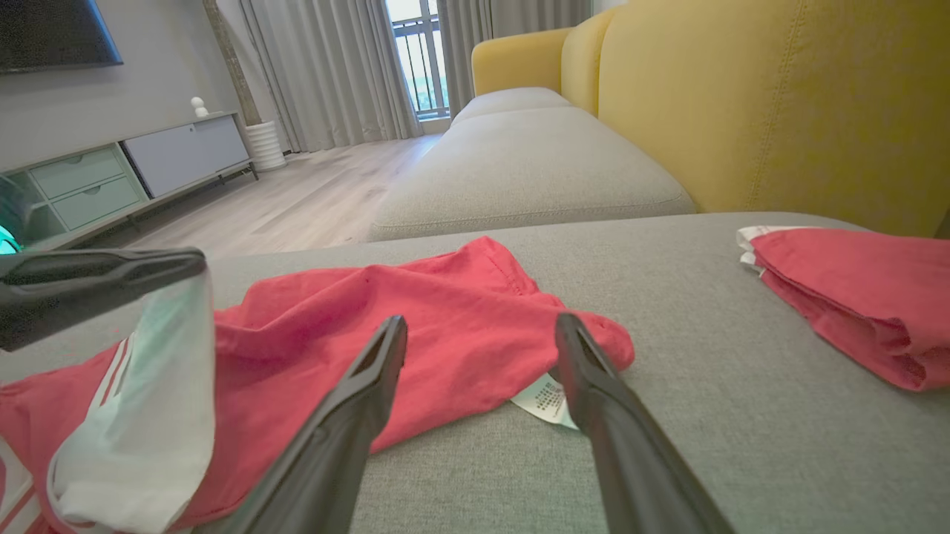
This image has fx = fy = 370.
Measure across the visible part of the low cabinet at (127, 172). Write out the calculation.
Actual size ~ 37.0 cm
Edge pixels: (119, 140), (139, 213)
Size in the image = sqrt((139 - 119)**2 + (213 - 140)**2) = 76 px
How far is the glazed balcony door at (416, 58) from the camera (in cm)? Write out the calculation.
Actual size ~ 40.3 cm
Edge pixels: (400, 61), (443, 55)
Size in the image = sqrt((443 - 400)**2 + (61 - 55)**2) = 43 px
Depth = focal length * actual size / size in the image = 370 * 40.3 / 43 = 346.8 cm
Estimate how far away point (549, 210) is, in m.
0.558
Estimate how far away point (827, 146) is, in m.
0.429
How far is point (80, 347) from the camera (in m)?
0.298
